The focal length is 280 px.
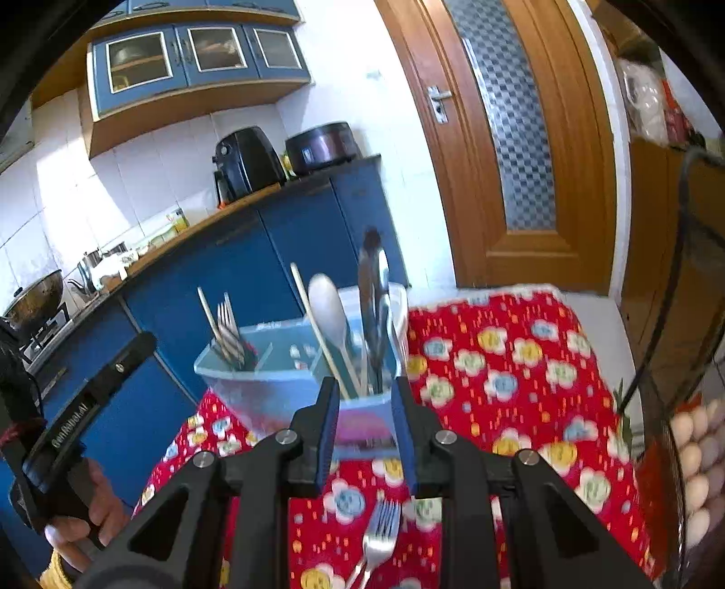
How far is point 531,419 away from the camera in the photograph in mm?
224

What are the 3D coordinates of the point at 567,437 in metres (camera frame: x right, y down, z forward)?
(0.190, 0.114, 0.188)

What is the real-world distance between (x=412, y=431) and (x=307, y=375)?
0.366ft

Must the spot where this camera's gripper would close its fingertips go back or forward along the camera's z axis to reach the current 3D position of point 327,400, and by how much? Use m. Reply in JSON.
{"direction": "back", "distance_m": 0.029}

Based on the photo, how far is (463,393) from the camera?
0.943ft

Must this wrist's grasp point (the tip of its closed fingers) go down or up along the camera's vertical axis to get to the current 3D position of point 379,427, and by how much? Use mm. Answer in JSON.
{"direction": "down", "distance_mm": 54}

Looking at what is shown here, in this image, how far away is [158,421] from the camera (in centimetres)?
51.8

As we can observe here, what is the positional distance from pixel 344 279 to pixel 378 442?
928 mm

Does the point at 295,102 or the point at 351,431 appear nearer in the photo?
the point at 351,431

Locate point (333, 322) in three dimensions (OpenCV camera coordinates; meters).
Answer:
(-0.024, 0.006, 0.223)

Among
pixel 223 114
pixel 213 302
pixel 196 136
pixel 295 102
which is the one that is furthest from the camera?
pixel 295 102

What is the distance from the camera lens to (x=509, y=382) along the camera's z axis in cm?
27.3

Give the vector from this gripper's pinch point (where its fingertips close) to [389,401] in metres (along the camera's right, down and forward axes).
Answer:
(0.017, 0.024, 0.060)

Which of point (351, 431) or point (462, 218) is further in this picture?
point (462, 218)

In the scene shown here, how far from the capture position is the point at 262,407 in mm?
219

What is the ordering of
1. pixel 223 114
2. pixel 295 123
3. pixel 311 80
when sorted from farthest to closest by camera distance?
1. pixel 295 123
2. pixel 311 80
3. pixel 223 114

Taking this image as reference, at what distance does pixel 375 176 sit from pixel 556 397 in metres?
1.285

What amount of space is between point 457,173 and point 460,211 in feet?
0.608

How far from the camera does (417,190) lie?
125.7 cm

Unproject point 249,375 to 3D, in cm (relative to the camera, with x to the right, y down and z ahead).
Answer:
(-8.8, 4.7, 19.8)

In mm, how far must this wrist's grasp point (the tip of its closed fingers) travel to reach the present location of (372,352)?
92

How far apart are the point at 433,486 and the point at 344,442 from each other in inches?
7.13

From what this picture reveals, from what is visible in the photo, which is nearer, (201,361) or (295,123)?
(201,361)

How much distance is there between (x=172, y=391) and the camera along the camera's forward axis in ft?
1.839

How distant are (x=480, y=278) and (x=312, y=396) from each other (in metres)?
1.349

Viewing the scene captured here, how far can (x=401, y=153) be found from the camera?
116.9 centimetres

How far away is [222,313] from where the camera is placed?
267 mm
